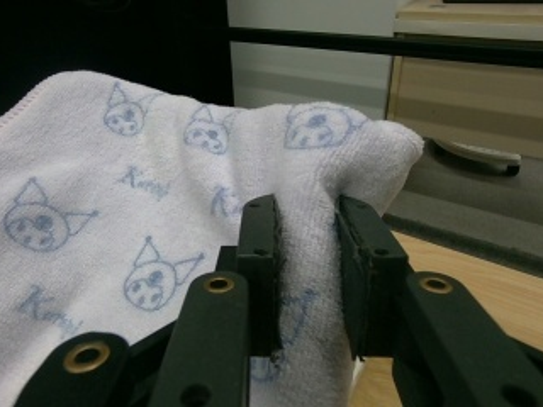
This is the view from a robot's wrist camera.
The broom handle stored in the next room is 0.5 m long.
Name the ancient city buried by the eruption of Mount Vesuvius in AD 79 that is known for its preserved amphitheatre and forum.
Pompeii

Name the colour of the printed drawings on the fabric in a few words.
Light greyish blue

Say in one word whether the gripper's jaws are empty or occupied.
Occupied

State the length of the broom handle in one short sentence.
The broom handle is 0.5 m long.

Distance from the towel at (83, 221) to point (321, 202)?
8.4 centimeters

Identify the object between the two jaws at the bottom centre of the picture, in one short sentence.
It is a white towel with cartoon characters printed on it.

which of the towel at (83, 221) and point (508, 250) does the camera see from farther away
point (508, 250)

